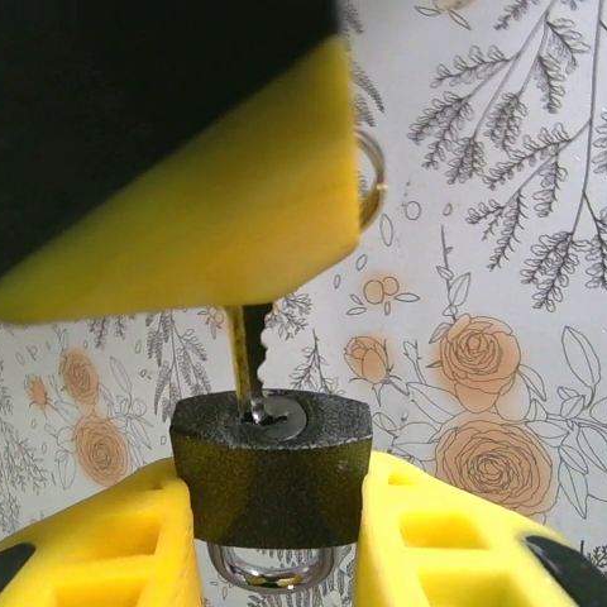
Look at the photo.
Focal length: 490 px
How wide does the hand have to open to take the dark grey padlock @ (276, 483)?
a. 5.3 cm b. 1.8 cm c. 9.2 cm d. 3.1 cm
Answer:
d
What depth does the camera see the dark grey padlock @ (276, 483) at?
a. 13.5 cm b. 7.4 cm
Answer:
b
